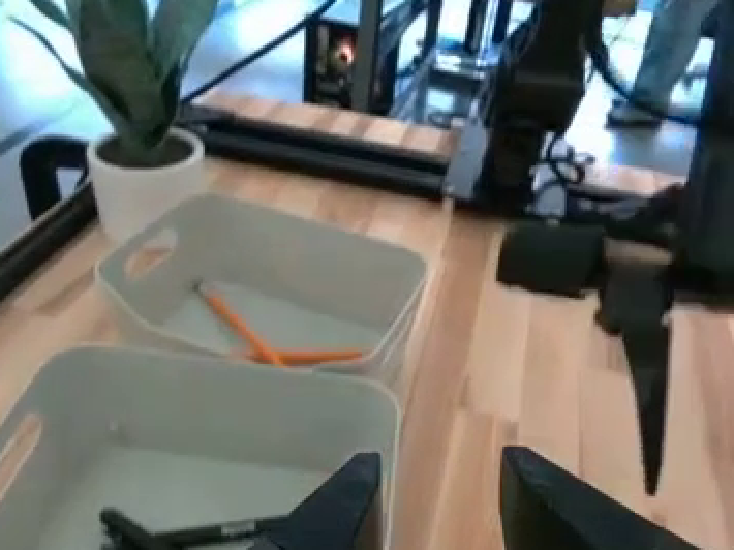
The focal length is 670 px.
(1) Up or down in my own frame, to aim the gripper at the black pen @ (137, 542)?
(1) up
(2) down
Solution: (2)
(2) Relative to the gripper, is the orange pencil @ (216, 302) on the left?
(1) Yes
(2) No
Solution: (1)
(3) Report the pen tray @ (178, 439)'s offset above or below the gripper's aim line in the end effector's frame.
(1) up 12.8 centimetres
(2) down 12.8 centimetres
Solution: (2)
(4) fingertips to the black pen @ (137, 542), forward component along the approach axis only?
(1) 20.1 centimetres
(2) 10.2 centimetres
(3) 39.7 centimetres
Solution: (1)
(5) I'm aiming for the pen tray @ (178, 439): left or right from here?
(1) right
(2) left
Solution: (2)
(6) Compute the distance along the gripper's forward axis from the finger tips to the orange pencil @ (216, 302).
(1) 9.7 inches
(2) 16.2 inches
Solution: (2)
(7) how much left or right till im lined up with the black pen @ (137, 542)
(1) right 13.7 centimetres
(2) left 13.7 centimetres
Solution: (2)
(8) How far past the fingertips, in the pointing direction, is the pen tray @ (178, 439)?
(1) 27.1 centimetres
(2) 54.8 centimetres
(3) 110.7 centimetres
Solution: (1)
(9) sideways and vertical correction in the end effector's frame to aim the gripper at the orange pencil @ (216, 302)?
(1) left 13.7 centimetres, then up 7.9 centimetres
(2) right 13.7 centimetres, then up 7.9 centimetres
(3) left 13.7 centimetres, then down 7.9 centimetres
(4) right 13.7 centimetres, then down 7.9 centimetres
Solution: (3)
